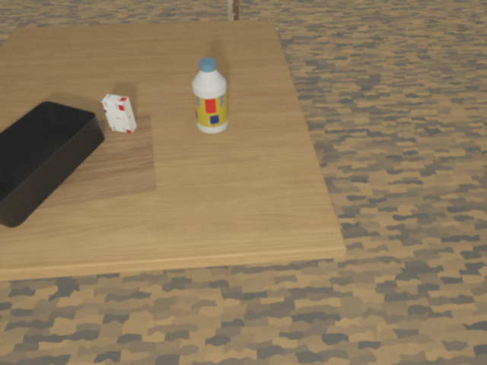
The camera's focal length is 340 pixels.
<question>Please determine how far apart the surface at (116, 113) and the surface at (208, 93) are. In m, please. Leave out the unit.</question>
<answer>0.19</answer>
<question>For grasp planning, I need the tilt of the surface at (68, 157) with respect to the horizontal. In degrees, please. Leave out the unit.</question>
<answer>90</answer>
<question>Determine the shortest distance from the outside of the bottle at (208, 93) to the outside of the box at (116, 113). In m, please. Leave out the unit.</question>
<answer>0.13</answer>
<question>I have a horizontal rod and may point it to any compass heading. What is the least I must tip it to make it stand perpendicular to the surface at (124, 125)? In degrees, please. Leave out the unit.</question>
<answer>0</answer>
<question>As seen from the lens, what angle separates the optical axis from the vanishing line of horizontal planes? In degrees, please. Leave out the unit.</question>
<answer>48</answer>
